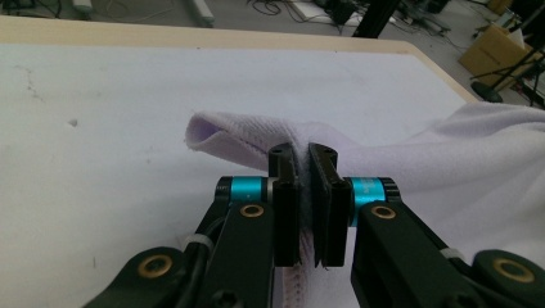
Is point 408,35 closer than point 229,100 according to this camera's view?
No

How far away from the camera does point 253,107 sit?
265mm

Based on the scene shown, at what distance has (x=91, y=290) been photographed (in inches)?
5.42

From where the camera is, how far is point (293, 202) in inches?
3.15

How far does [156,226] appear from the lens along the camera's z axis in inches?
6.58

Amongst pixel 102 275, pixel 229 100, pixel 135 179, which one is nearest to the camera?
pixel 102 275

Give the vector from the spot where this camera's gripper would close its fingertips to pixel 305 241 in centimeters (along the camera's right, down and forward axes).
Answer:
(0.1, 2.1, -2.2)

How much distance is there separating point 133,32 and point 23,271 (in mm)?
252

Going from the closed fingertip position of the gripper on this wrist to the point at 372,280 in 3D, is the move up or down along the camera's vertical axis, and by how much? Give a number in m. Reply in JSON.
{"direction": "down", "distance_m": 0.023}

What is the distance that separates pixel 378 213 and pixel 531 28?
3622 millimetres

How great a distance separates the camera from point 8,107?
0.184 m

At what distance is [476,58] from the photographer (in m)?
2.479

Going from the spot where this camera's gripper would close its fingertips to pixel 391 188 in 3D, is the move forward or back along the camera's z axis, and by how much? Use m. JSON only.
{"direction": "back", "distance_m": 0.030}

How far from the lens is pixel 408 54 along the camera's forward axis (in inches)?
19.28

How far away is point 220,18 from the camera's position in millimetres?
1652

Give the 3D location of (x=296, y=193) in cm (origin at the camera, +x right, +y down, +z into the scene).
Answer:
(0.7, 1.1, 8.0)

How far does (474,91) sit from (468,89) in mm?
88

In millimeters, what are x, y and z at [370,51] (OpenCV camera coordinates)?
(166, -173, 471)

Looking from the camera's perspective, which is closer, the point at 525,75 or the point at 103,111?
the point at 103,111

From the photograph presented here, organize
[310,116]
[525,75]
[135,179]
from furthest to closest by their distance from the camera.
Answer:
[525,75], [310,116], [135,179]

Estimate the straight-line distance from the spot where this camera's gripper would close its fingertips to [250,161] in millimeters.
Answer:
31

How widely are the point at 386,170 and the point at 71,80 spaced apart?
240 millimetres

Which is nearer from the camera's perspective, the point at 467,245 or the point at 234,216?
the point at 234,216

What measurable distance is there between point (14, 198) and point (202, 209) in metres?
0.101

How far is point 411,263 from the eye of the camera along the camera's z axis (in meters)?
0.053

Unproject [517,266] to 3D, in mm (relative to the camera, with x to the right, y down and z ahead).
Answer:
(48, 22, 54)

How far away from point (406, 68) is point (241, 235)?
18.49 inches
